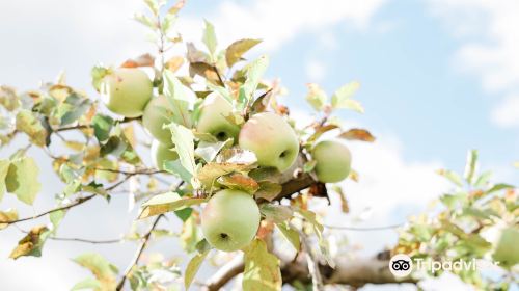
How wide is the apple @ column 230, row 219, so I know how far to open the claw in cm? Round it. Number only.
Answer: 7
How much length does the green leaf @ column 166, row 204 have in cm? Round it. Number only.
Answer: 7
